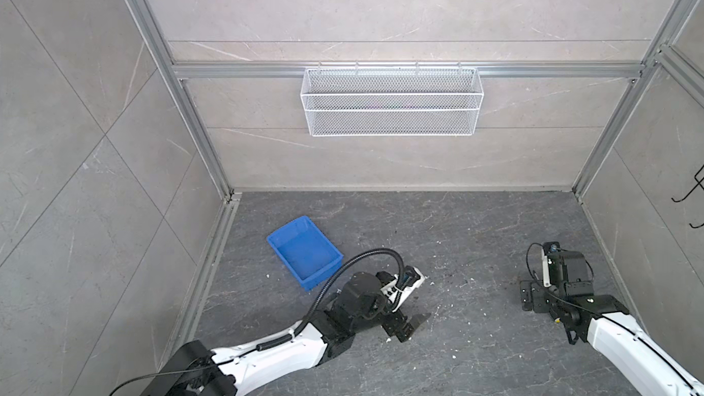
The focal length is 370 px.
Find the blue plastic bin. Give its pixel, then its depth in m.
(313, 259), 1.076 m
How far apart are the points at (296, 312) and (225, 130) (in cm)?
57.6
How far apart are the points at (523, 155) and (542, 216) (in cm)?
20.1
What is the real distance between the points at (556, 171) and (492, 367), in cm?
69.6
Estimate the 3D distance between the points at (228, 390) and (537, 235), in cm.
95.9
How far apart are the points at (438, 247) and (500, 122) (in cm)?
40.3
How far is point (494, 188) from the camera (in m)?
1.277
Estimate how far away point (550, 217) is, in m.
1.167
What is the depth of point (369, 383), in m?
0.845
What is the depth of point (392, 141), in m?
1.129
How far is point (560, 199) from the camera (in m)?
1.233
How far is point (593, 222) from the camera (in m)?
1.220
